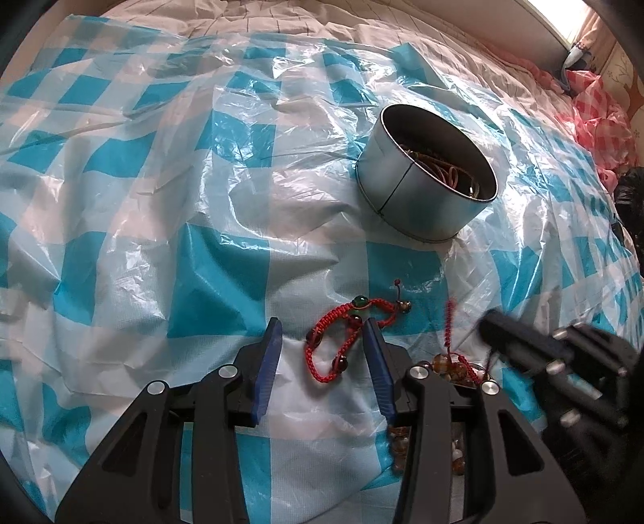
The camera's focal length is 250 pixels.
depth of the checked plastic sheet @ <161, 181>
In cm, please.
The checked plastic sheet @ <161, 181> lies at roughly 13 cm from the camera.
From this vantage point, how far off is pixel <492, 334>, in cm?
The image puts pixel <492, 334> at a depth of 10 cm.
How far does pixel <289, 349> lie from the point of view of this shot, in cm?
The range from the camera to pixel <289, 349> is 12 cm.
